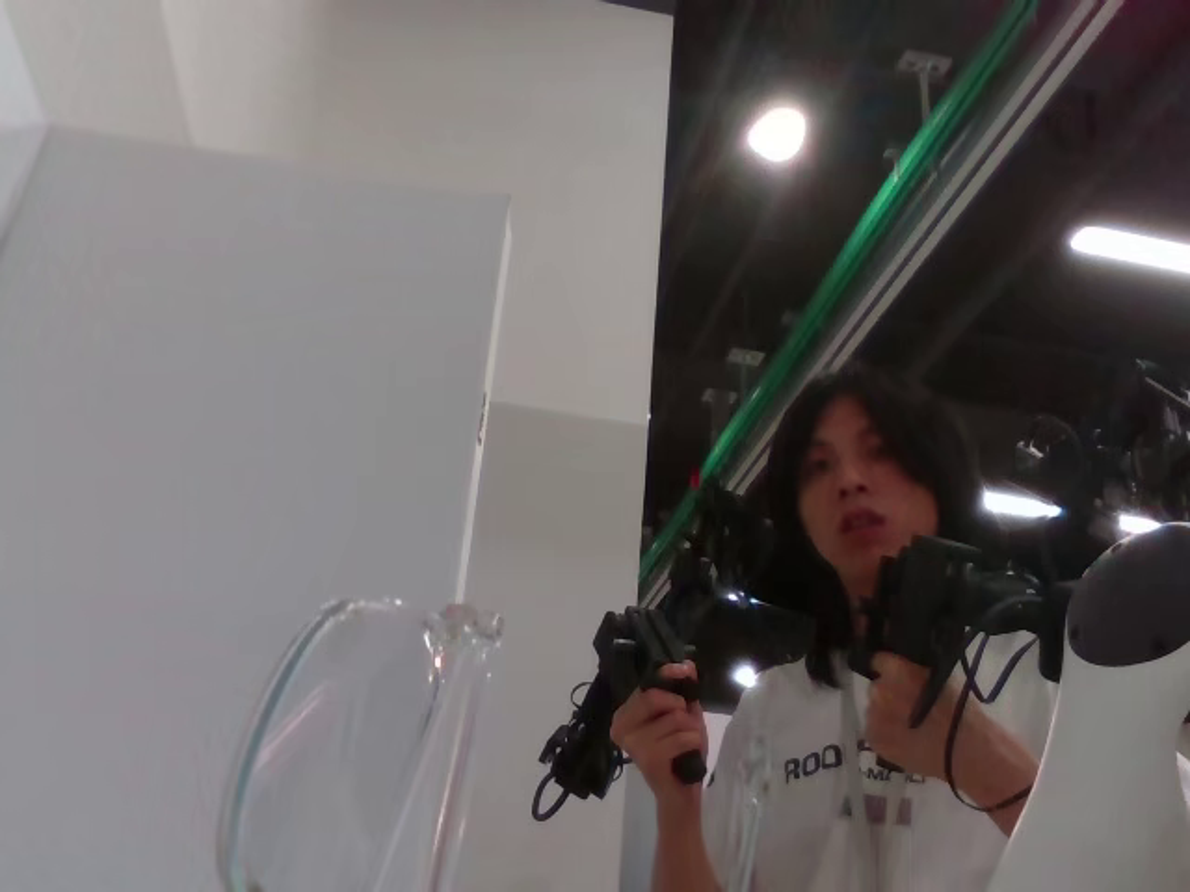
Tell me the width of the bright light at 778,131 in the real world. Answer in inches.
Around 7.3in across.

